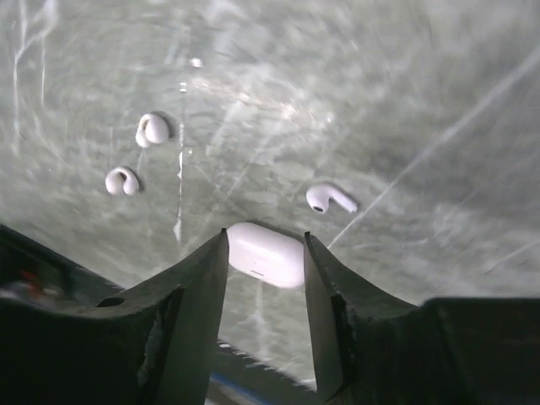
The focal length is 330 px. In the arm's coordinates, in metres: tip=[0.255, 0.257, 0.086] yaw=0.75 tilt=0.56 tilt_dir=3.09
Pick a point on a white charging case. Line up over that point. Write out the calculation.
White charging case: pixel (263, 253)
Going straight down, the gripper lands at: (316, 179)
Gap right in the picture: about -0.027 m
Gap up in the picture: about -0.050 m
Picture right, in the arm's axes = (cos(yaw), sin(yaw)) = (cos(0.75), sin(0.75)) = (0.732, 0.682)
Picture up, in the arm's axes = (-sin(yaw), cos(yaw)) = (-0.682, 0.732)
Move = gap right * picture right + gap up * picture up = -0.027 * (0.732, 0.682) + (-0.050) * (-0.682, 0.732) = (0.014, -0.055) m
Target = tip + move = (0.255, 0.257) + (0.014, -0.055) = (0.269, 0.202) m
Distance to move = sqrt(0.014^2 + (-0.055)^2) = 0.057 m
Lined up before moving (within 0.02 m)? 0.057 >= 0.02, so no
